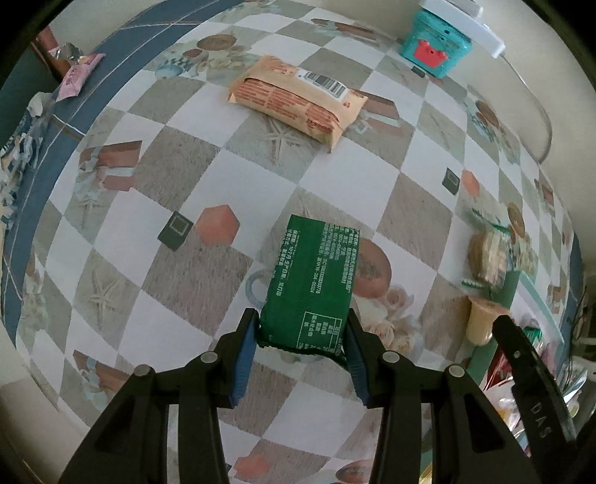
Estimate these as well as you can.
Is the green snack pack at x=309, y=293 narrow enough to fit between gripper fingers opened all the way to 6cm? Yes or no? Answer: Yes.
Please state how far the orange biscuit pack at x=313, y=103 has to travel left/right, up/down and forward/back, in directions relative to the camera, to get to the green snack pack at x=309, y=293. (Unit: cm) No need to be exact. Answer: 1cm to the left; 13cm down; 3cm back.
